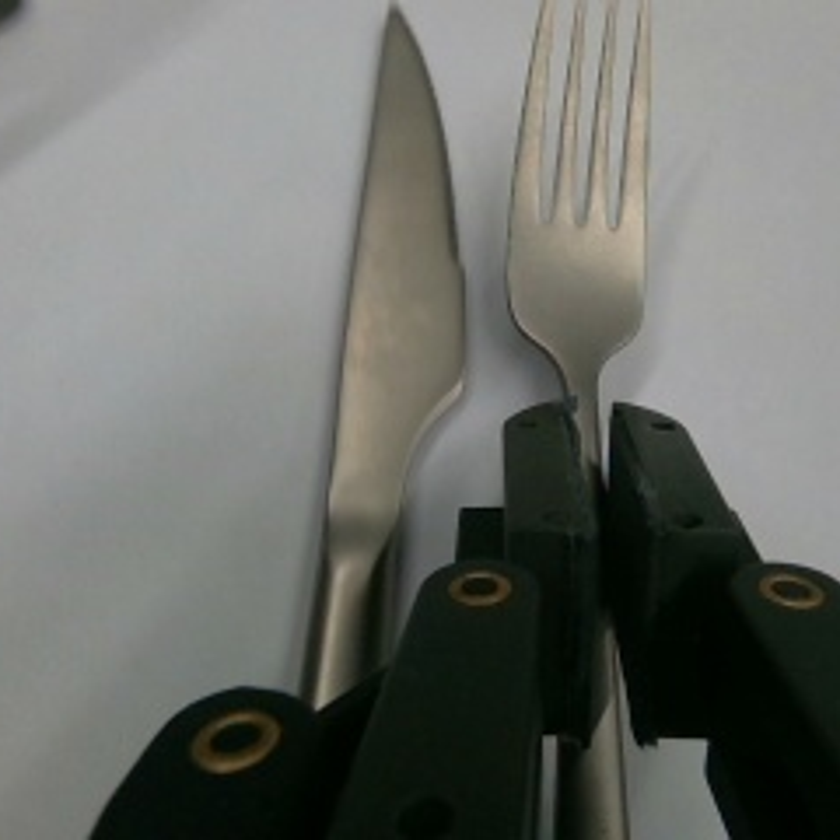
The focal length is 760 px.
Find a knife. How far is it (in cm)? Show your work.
Pixel: (404, 306)
Edge pixels: (345, 357), (459, 371)
Apparent span = sqrt((459 - 345)^2 + (371 - 357)^2) = 115 px
True span: about 2.0 cm
Depth = focal length * true span / apparent span = 760 * 2.0 / 115 = 13.2 cm
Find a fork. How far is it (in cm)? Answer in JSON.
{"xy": [575, 253], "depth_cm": 12.6}
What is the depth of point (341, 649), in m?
0.105
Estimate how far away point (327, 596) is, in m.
0.109
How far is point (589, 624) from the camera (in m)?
0.080
